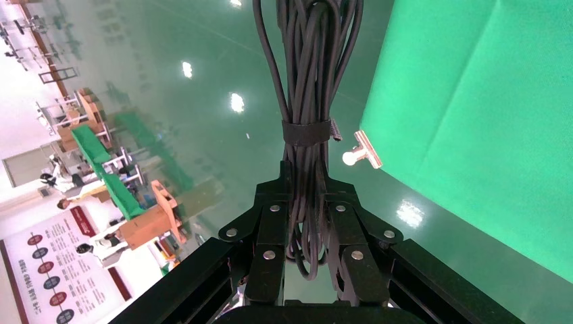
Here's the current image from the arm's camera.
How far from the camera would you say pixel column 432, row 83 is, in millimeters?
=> 398 mm
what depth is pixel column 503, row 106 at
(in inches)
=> 13.9 in
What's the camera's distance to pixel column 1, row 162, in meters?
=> 5.482 m
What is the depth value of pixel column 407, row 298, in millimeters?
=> 97 mm
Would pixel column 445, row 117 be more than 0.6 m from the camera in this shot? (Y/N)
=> N
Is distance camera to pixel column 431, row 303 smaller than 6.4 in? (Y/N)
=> Y
